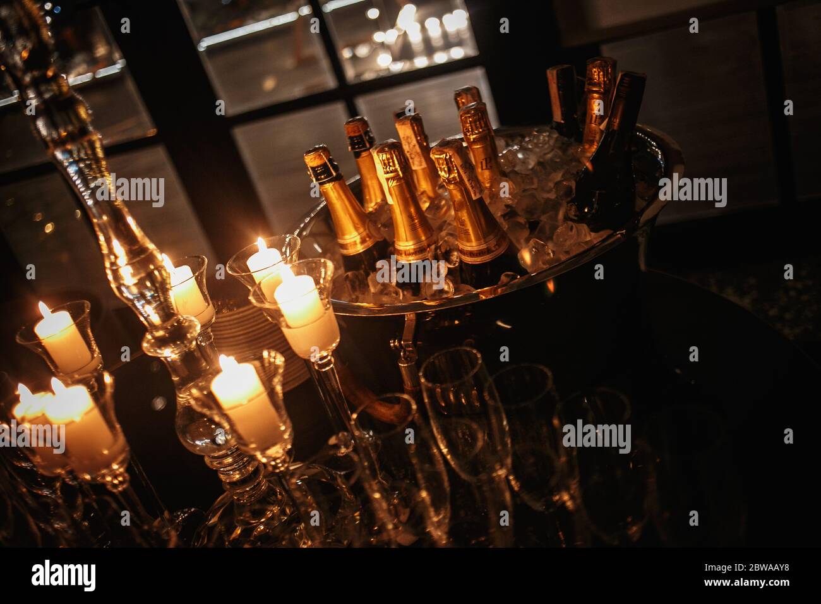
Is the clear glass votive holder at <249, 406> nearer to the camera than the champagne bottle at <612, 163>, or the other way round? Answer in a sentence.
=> Between the clear glass votive holder at <249, 406> and the champagne bottle at <612, 163>, the nearer to the camera turns out to be the clear glass votive holder.
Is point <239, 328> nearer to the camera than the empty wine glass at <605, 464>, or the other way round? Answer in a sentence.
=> Between point <239, 328> and the empty wine glass at <605, 464>, the nearer to the camera turns out to be the empty wine glass at <605, 464>.
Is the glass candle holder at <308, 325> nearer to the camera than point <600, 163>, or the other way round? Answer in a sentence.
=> Between the glass candle holder at <308, 325> and point <600, 163>, the nearer to the camera turns out to be the glass candle holder at <308, 325>.
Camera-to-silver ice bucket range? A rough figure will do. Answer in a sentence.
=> As far as I can tell, the silver ice bucket is 98 centimeters from the camera.
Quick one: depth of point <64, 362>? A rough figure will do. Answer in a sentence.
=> Seen from the camera, point <64, 362> lies at a depth of 110 centimeters.
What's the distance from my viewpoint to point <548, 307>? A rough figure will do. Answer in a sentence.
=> From where the picture was taken, point <548, 307> is about 99 centimeters away.
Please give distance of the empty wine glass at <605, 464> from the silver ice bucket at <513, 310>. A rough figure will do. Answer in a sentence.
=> From the empty wine glass at <605, 464> to the silver ice bucket at <513, 310> it is 19 centimeters.
